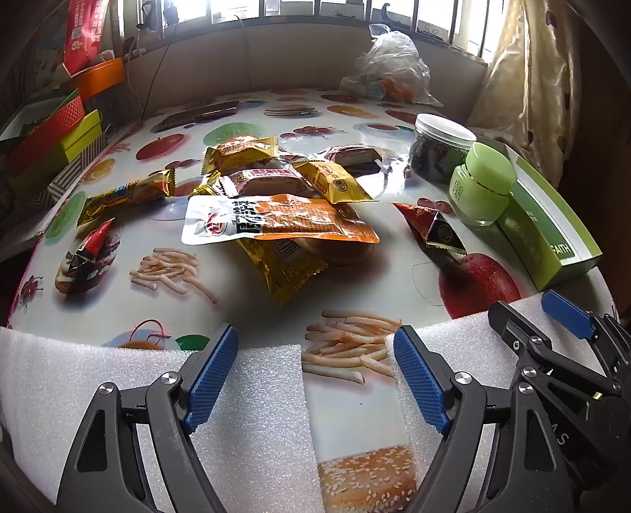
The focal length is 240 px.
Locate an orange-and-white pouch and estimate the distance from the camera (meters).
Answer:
(276,223), 0.139 meters

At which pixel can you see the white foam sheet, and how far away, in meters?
(252, 395), 0.103 meters

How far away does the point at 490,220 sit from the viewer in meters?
0.180

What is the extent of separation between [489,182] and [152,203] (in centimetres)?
30.5

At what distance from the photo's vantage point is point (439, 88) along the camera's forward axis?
53.8cm

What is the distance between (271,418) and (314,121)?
369 millimetres

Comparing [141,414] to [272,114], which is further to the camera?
[272,114]

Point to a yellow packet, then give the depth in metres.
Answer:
(284,268), 0.137 metres

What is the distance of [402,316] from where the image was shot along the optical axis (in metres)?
0.136

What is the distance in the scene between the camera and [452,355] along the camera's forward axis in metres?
0.114

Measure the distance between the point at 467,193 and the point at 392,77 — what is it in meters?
0.442

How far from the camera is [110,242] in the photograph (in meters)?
0.165

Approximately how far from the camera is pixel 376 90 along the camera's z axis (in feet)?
1.463

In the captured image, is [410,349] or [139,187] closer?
[410,349]

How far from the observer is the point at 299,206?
0.159 meters

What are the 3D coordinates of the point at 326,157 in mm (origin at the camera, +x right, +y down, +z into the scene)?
(13, -107, 224)

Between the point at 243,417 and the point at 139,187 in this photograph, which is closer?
the point at 243,417

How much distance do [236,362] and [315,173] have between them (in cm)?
15.3

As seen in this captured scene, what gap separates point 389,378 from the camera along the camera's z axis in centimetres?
11.3

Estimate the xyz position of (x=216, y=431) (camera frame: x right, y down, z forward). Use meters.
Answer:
(-0.046, 0.079, 0.089)
